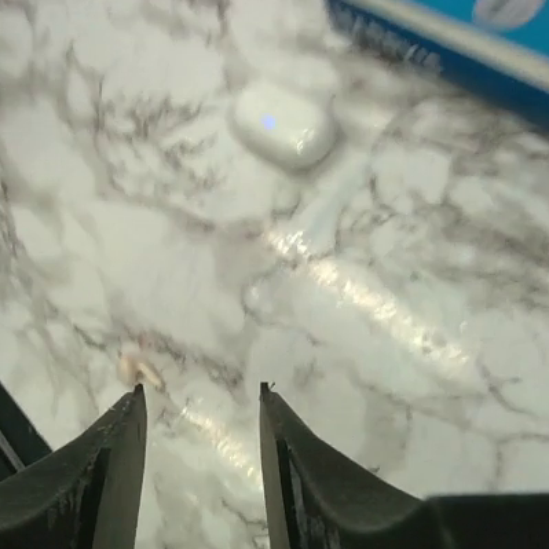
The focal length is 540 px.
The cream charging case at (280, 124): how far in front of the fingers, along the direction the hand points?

Roughly 8.0 inches

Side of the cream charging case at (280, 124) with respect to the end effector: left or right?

Right

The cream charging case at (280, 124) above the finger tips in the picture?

Yes

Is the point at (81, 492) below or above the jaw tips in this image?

Below

